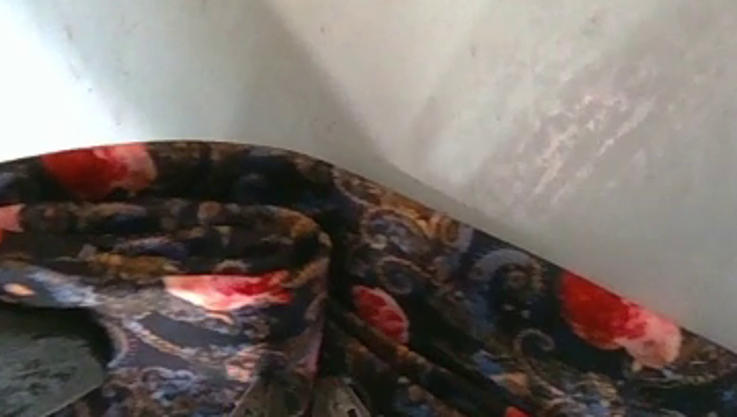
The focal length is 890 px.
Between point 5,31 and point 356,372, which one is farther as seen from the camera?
point 5,31

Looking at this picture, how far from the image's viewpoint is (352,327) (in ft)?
0.482

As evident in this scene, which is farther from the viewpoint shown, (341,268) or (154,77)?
(154,77)

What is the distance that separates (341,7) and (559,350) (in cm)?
5.9

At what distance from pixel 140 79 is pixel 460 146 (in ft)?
0.235

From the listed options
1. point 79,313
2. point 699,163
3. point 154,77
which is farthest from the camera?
point 154,77

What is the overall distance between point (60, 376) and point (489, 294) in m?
0.067

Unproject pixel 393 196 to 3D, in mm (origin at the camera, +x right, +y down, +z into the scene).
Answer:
(4, -2, 139)

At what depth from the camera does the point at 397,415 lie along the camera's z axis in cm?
14.2

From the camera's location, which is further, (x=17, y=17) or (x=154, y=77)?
(x=17, y=17)

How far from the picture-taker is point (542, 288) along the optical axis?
126 millimetres

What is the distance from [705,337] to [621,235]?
1.7cm

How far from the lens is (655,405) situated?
0.389 feet

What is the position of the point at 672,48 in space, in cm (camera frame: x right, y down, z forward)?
(3.5, -1.8, 10.7)

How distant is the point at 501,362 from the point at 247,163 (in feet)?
0.167

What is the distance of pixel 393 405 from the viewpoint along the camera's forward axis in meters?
0.142

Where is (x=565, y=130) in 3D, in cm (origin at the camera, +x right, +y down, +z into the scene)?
(2.5, -1.0, 11.8)

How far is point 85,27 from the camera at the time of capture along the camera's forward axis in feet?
0.575

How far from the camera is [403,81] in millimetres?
132

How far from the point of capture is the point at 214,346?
135 mm

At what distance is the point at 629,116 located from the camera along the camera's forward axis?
11.2cm

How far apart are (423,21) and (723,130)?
0.043 meters

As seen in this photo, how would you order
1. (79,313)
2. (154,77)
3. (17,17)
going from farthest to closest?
(17,17), (154,77), (79,313)
